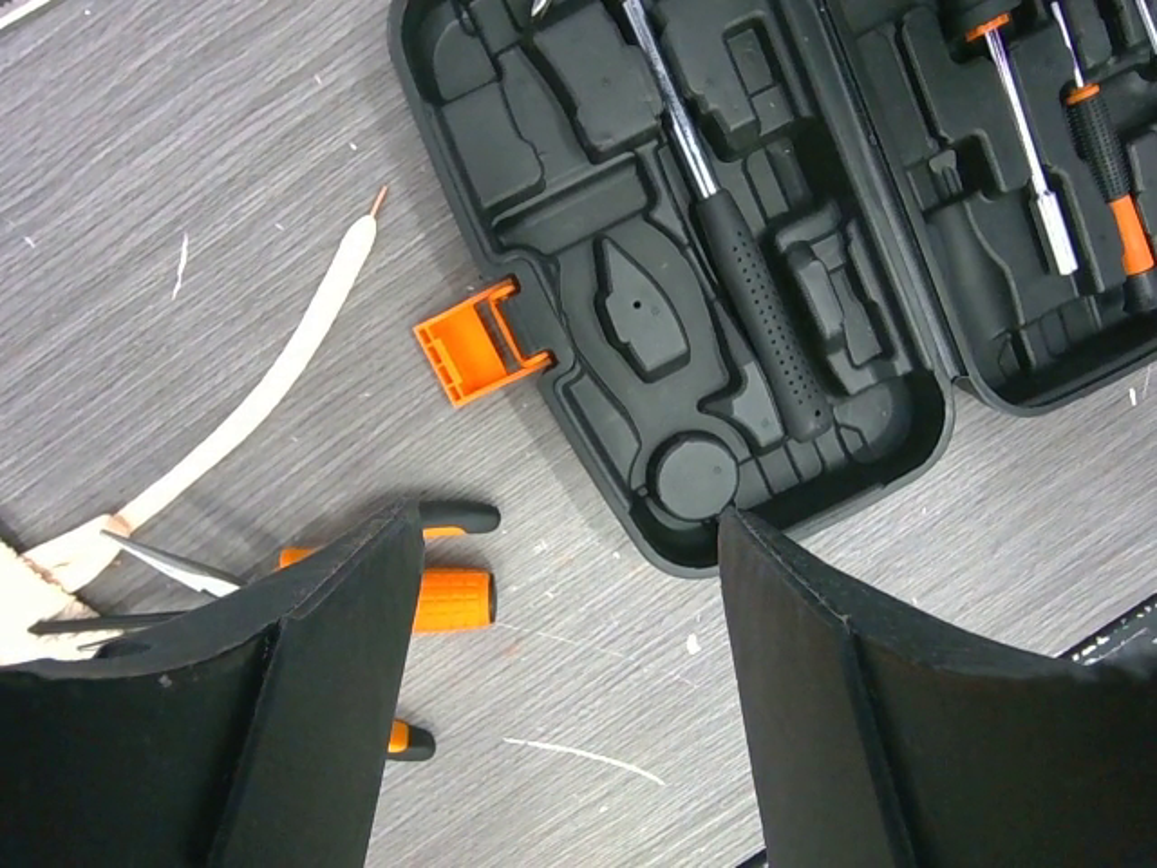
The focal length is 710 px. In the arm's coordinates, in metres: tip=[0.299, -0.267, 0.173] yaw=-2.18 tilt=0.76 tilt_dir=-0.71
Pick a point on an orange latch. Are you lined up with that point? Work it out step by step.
Orange latch: pixel (463, 351)
Spot straight below the gripper: (535, 431)
Offset right in the picture ≈ -0.029 m
Offset up in the picture ≈ 0.033 m
Picture right, in the arm's axes = (cos(yaw), sin(yaw)) = (cos(-2.18), sin(-2.18)) = (-0.572, -0.820)
Picture up, in the arm's axes = (-sin(yaw), cos(yaw)) = (0.820, -0.572)
Move = offset right × picture right + offset up × picture up = -0.029 × (-0.572, -0.820) + 0.033 × (0.820, -0.572) = (0.044, 0.005) m
New position = tip + move = (0.299, -0.267) + (0.044, 0.005) = (0.343, -0.262) m
Length of the move = √(0.044² + 0.005²) = 0.044 m
Lined up (within 0.02 m)? 0.044 ≥ 0.02, so no
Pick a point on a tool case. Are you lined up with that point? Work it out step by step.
Tool case: pixel (857, 127)
Spot straight below the gripper: (535, 431)
Offset right in the picture ≈ 0.118 m
Offset up in the picture ≈ 0.119 m
Picture right, in the arm's axes = (cos(yaw), sin(yaw)) = (cos(-2.18), sin(-2.18)) = (-0.572, -0.820)
Picture up, in the arm's axes = (-sin(yaw), cos(yaw)) = (0.820, -0.572)
Move = offset right × picture right + offset up × picture up = 0.118 × (-0.572, -0.820) + 0.119 × (0.820, -0.572) = (0.030, -0.165) m
New position = tip + move = (0.299, -0.267) + (0.030, -0.165) = (0.329, -0.432) m
Length of the move = √(0.030² + (-0.165)²) = 0.168 m
Lined up (within 0.02 m)? 0.168 ≥ 0.02, so no
